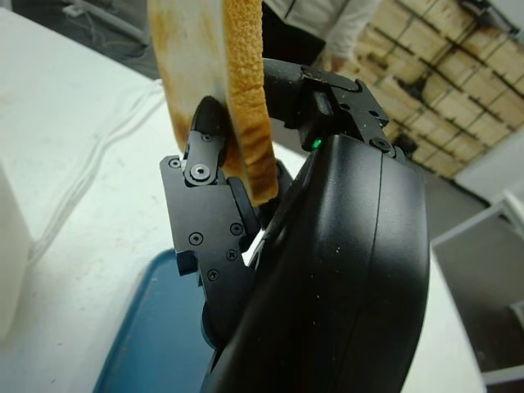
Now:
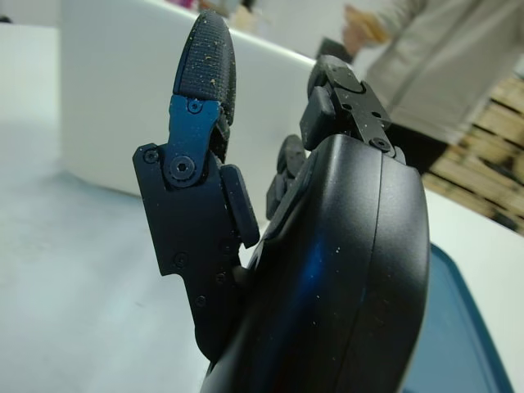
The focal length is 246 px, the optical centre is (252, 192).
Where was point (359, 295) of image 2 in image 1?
on the gripper
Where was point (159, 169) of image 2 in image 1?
moved
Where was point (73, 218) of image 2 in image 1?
out of view
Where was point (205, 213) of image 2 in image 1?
moved
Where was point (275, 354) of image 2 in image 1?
on the gripper
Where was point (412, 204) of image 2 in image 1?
on the gripper
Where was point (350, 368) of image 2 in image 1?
on the gripper
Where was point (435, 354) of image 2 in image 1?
out of view
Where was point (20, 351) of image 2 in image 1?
out of view
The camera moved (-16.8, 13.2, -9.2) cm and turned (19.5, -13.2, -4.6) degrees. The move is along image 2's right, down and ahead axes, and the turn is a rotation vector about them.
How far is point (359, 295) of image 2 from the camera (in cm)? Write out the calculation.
Match in image 1: it moves with the camera, so can't triangulate
Depth by eye ~ 5.4 cm
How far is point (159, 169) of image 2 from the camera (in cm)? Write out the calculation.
Match in image 1: it moved, so can't triangulate
Depth by eye ~ 7.1 cm
